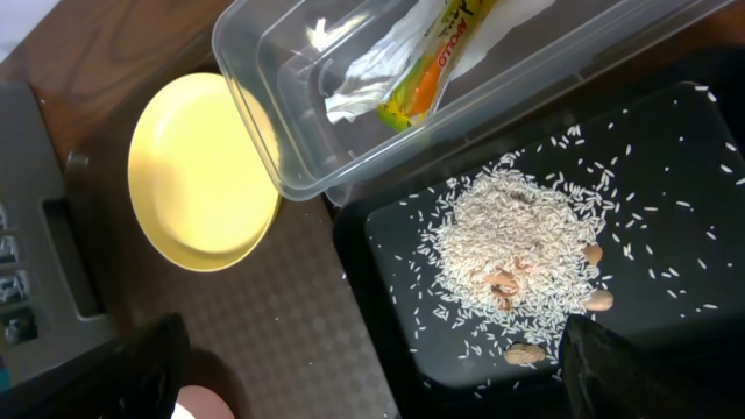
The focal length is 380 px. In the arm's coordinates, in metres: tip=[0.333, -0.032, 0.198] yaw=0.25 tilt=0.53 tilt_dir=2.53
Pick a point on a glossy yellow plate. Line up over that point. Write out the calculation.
Glossy yellow plate: at (203, 192)
Spot straight below the gripper: (467, 245)
Gap right in the image ≈ -0.255 m
Gap up in the image ≈ 0.040 m
Image right, in the arm's axes = (cos(yaw), sin(yaw)) = (cos(0.25), sin(0.25)) = (0.969, 0.247)
Image up, in the arm's axes = (-sin(yaw), cos(yaw)) = (-0.247, 0.969)
Move = gap right × image right + gap up × image up = -0.255 × (0.969, 0.247) + 0.040 × (-0.247, 0.969) = (-0.257, -0.024) m
Target = tip + move = (0.333, -0.032) + (-0.257, -0.024) = (0.076, -0.056) m
Distance to move = √((-0.257)² + (-0.024)²) = 0.258 m
Lined up to begin with (within 0.02 m)? 0.258 ≥ 0.02, so no
